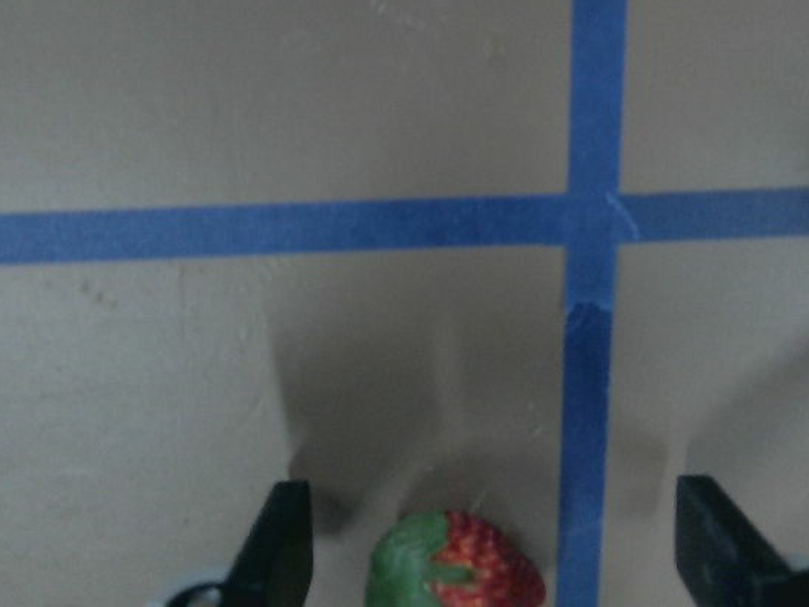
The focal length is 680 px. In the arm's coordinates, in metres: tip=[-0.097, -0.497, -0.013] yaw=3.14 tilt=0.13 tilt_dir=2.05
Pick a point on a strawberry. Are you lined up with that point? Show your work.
Strawberry: at (441, 559)
Where the gripper would land: (489, 502)
Offset right in the picture ≈ -0.013 m
Offset up in the picture ≈ 0.006 m (as if seen from straight overhead; perspective puts the point's pixel below the landing spot)
Picture right, in the arm's axes = (cos(yaw), sin(yaw)) = (cos(3.14), sin(3.14)) = (-1.000, 0.002)
Picture up, in the arm's axes = (-sin(yaw), cos(yaw)) = (-0.002, -1.000)
Move = offset right · picture right + offset up · picture up = -0.013 · (-1.000, 0.002) + 0.006 · (-0.002, -1.000) = (0.013, -0.006) m
Target = tip + move = (-0.097, -0.497) + (0.013, -0.006) = (-0.084, -0.503) m
Length of the move = √(0.013² + (-0.006)²) = 0.014 m
Lined up (within 0.02 m)? 0.014 < 0.02, so yes
